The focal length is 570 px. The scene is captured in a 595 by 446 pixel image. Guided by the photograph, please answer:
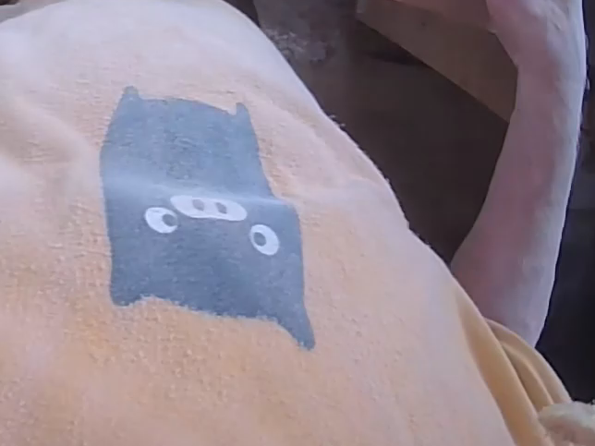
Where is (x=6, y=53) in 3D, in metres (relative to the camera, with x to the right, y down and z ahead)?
(-0.129, -0.077, 0.224)

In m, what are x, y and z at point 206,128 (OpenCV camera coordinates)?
(-0.037, -0.039, 0.231)

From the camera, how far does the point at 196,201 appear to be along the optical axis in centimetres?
19.7

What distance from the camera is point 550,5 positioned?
1.090ft

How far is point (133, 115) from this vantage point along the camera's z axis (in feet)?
0.72

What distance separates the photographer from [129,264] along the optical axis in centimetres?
16.7

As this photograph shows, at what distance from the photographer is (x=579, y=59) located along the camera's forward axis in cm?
34.7

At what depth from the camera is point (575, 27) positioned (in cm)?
33.5

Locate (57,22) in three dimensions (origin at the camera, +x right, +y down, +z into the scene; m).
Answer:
(-0.114, -0.098, 0.245)

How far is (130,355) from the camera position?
0.15 m

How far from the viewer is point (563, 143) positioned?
35.9 centimetres

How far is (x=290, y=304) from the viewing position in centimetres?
18.7
